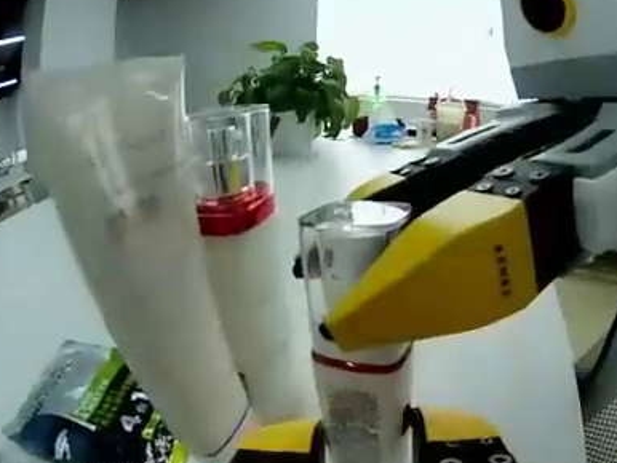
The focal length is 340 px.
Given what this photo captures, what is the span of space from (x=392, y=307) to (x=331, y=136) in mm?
940

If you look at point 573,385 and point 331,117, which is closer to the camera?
point 573,385

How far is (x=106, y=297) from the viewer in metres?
0.086

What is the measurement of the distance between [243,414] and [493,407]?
14.6 centimetres

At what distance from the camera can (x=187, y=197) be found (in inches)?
4.42

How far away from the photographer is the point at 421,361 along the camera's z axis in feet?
0.689

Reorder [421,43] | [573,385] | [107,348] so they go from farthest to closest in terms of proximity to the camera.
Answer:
[421,43], [107,348], [573,385]

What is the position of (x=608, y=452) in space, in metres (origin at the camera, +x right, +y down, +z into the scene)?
(0.170, 0.130, 0.104)

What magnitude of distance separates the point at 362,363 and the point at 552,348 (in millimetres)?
209

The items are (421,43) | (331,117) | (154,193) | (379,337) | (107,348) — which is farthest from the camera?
(421,43)

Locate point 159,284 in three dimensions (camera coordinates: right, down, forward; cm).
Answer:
(-4.8, 1.6, 9.9)

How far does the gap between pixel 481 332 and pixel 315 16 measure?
2.523m

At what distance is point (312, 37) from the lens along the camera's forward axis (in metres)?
2.190

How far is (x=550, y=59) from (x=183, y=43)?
10.683ft

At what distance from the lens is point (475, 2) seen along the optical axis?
5.465 feet

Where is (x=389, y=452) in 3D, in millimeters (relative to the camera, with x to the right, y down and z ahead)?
(24, 74, 93)

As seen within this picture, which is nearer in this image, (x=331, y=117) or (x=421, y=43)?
(x=331, y=117)

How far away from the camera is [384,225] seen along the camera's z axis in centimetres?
7.8

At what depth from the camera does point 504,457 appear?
0.061m

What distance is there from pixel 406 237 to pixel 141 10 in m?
3.923

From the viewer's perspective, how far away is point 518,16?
0.101 m

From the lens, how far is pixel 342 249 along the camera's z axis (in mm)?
78

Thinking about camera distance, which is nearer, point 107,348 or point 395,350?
point 395,350
